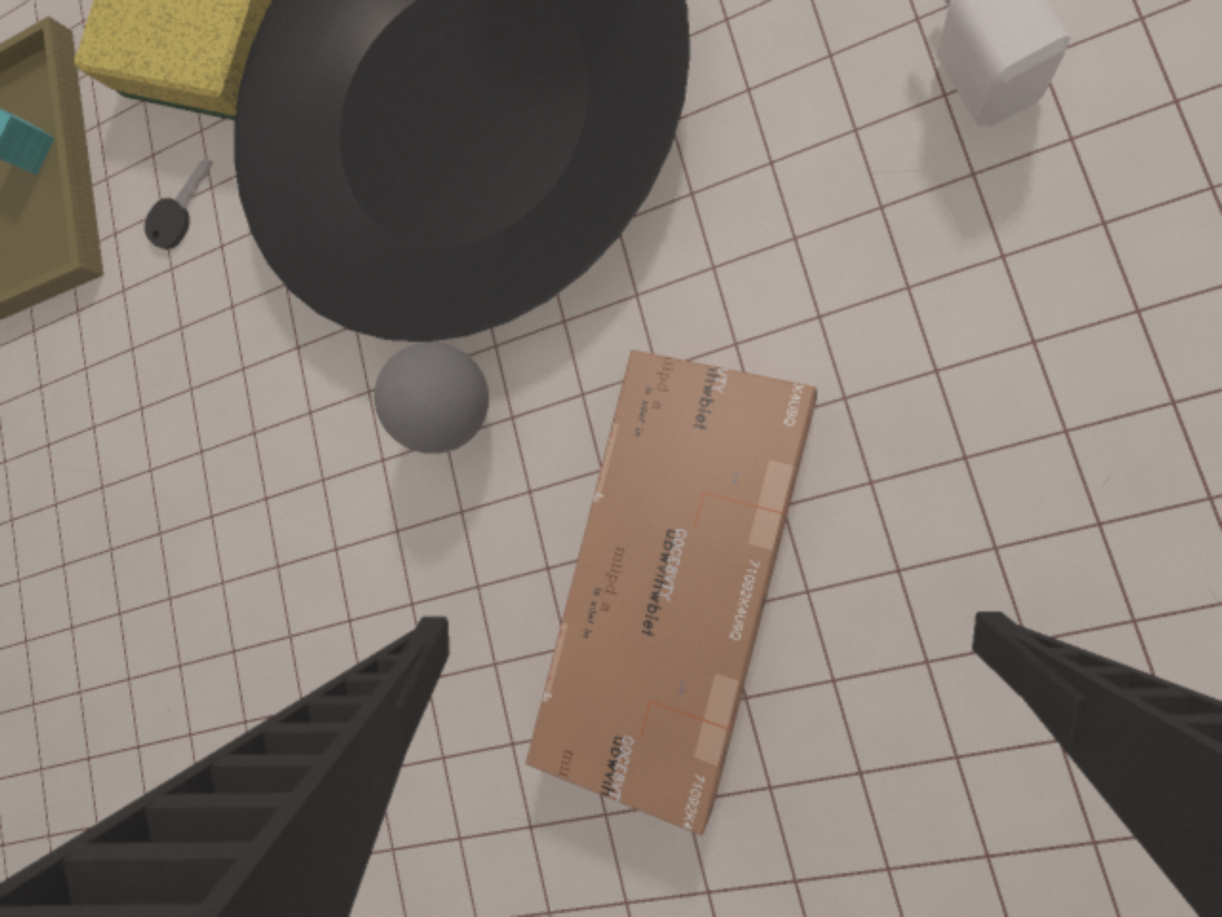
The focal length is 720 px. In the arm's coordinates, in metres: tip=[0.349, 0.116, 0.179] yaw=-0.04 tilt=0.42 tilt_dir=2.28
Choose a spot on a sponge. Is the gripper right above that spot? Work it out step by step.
Sponge: pixel (172, 50)
Spot straight below the gripper: (754, 592)
Error right in the image ≈ -0.251 m
Error up in the image ≈ 0.235 m
Image right, in the arm's axes = (cos(yaw), sin(yaw)) = (cos(-0.04), sin(-0.04)) = (0.999, -0.040)
Image up, in the arm's axes = (-sin(yaw), cos(yaw)) = (0.040, 0.999)
Move = error right · image right + error up · image up = -0.251 · (0.999, -0.040) + 0.235 · (0.040, 0.999) = (-0.241, 0.245) m
Goal = tip + move = (0.349, 0.116) + (-0.241, 0.245) = (0.108, 0.361) m
Length of the move = √((-0.241)² + 0.245²) = 0.344 m
Lined up (within 0.02 m)? 0.344 ≥ 0.02, so no
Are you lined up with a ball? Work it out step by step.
Ball: pixel (432, 398)
Spot straight below the gripper: (754, 592)
Error right in the image ≈ -0.109 m
Error up in the image ≈ 0.068 m
Image right, in the arm's axes = (cos(yaw), sin(yaw)) = (cos(-0.04), sin(-0.04)) = (0.999, -0.040)
Image up, in the arm's axes = (-sin(yaw), cos(yaw)) = (0.040, 0.999)
Move = error right · image right + error up · image up = -0.109 · (0.999, -0.040) + 0.068 · (0.040, 0.999) = (-0.106, 0.072) m
Goal = tip + move = (0.349, 0.116) + (-0.106, 0.072) = (0.243, 0.188) m
Length of the move = √((-0.106)² + 0.072²) = 0.128 m
Lined up (within 0.02 m)? 0.128 ≥ 0.02, so no
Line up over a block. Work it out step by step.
Block: pixel (23, 142)
Spot straight below the gripper: (754, 592)
Error right in the image ≈ -0.360 m
Error up in the image ≈ 0.217 m
Image right, in the arm's axes = (cos(yaw), sin(yaw)) = (cos(-0.04), sin(-0.04)) = (0.999, -0.040)
Image up, in the arm's axes = (-sin(yaw), cos(yaw)) = (0.040, 0.999)
Move = error right · image right + error up · image up = -0.360 · (0.999, -0.040) + 0.217 · (0.040, 0.999) = (-0.351, 0.231) m
Goal = tip + move = (0.349, 0.116) + (-0.351, 0.231) = (-0.002, 0.347) m
Length of the move = √((-0.351)² + 0.231²) = 0.420 m
Lined up already (within 0.02 m)? 0.420 ≥ 0.02, so no
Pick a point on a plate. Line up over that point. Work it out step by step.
Plate: pixel (451, 149)
Spot straight below the gripper: (754, 592)
Error right in the image ≈ -0.123 m
Error up in the image ≈ 0.180 m
Image right, in the arm's axes = (cos(yaw), sin(yaw)) = (cos(-0.04), sin(-0.04)) = (0.999, -0.040)
Image up, in the arm's axes = (-sin(yaw), cos(yaw)) = (0.040, 0.999)
Move = error right · image right + error up · image up = -0.123 · (0.999, -0.040) + 0.180 · (0.040, 0.999) = (-0.116, 0.185) m
Goal = tip + move = (0.349, 0.116) + (-0.116, 0.185) = (0.233, 0.301) m
Length of the move = √((-0.116)² + 0.185²) = 0.218 m
Lined up already (within 0.02 m)? 0.218 ≥ 0.02, so no
